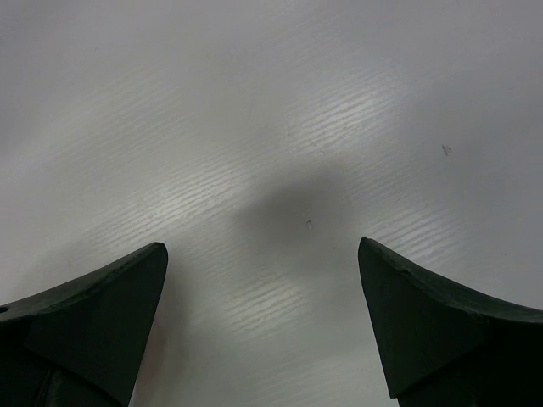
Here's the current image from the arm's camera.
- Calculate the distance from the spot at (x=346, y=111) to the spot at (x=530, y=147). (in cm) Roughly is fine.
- About 11 centimetres.
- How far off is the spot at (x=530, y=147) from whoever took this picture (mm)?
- About 190 millimetres.
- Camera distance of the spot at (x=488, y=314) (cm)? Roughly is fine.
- About 7 centimetres.
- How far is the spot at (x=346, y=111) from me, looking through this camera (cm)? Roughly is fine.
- About 20 centimetres.
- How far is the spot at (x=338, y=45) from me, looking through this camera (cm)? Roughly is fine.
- About 19 centimetres.
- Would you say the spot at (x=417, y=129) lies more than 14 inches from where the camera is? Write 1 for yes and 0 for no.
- 0
